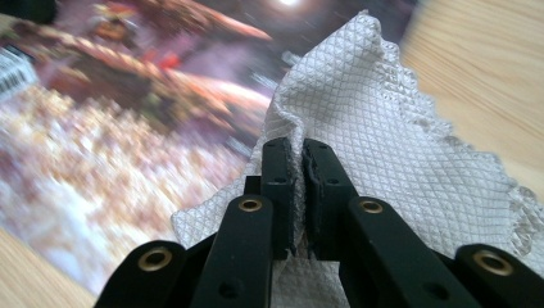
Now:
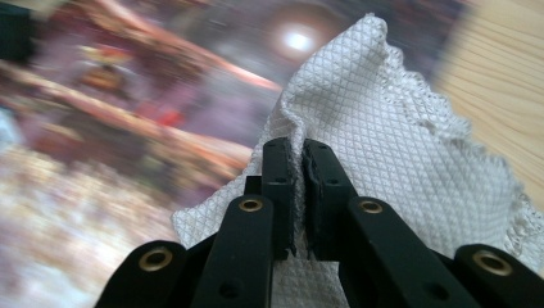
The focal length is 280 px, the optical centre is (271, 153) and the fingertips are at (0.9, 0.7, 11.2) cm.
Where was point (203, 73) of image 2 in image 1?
[203, 26]
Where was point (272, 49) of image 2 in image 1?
[266, 5]
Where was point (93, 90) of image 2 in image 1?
[104, 40]
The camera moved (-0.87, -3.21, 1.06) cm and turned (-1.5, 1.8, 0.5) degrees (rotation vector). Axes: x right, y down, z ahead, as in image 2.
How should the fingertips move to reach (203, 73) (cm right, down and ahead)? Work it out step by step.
Same point in image 1: (203, 26)
Lens distortion: small
Without the rotation = (203, 26) rotated by (1.5, -1.8, -0.5) degrees = (192, 17)
Disparity in y = 17 - 73 = -56 px
Pixels from centre = 17 - 153 = -136 px
Depth = (focal length · move down - pixels from centre · move ahead) / disparity = (280 · (-3.21) - (-136) · 1.06) / (-56) = (-898.8 - (-144.16)) / (-56) = -754.64 / (-56) = 13.5 cm
Right of the camera = (x - centre x) · depth / focal length = (203 - 271) · 13.5 / 280 = -3.3 cm
Down from the camera = (y - centre y) · depth / focal length = (73 - 153) · 13.5 / 280 = -3.9 cm
From the fingertips = (right, down, depth) - fingertips = (-3.3, -3.9, 13.5) - (0.9, 0.7, 11.2) = (-4.2, -4.6, 2.3) cm
Between the fingers? no
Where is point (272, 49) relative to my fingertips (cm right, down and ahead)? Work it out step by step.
Same point in image 1: (266, 5)
Lens distortion: small
Without the rotation = (266, 5) rotated by (1.5, -1.8, -0.5) degrees = (256, -5)
Disparity in y = -5 - 49 = -54 px
Pixels from centre = -5 - 153 = -158 px
Depth = (focal length · move down - pixels from centre · move ahead) / disparity = (280 · (-3.21) - (-158) · 1.06) / (-54) = (-898.8 - (-167.48)) / (-54) = -731.32 / (-54) = 13.5 cm
Right of the camera = (x - centre x) · depth / focal length = (272 - 271) · 13.5 / 280 = 0.0 cm
Down from the camera = (y - centre y) · depth / focal length = (49 - 153) · 13.5 / 280 = -5.0 cm
From the fingertips = (right, down, depth) - fingertips = (0.0, -5.0, 13.5) - (0.9, 0.7, 11.2) = (-0.9, -5.7, 2.3) cm
Between the fingers? no
